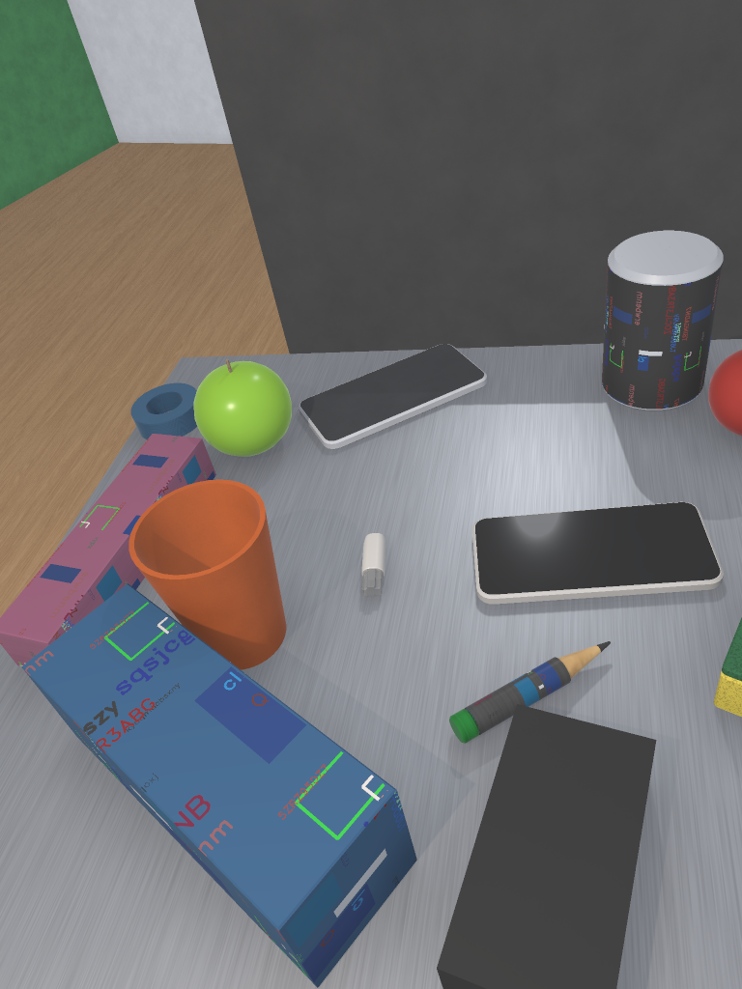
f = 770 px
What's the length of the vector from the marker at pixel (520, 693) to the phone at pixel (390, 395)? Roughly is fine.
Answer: 30 cm
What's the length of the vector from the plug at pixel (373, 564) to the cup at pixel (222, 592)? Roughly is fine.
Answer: 12 cm
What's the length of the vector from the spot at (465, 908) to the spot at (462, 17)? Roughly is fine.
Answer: 77 cm
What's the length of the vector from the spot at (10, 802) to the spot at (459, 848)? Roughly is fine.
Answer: 24 cm
